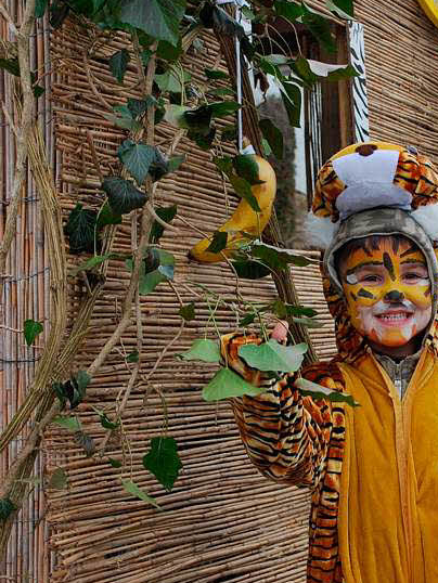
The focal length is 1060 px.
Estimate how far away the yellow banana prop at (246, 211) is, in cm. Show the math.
Edges: (266, 160), (200, 264)
Real size ≈ 29.7 cm
Apparent size = √((266 − 200)² + (264 − 160)²) = 123 px
Distance = focal length × real size / apparent size = 1060 × 29.7 / 123 = 256.0 cm
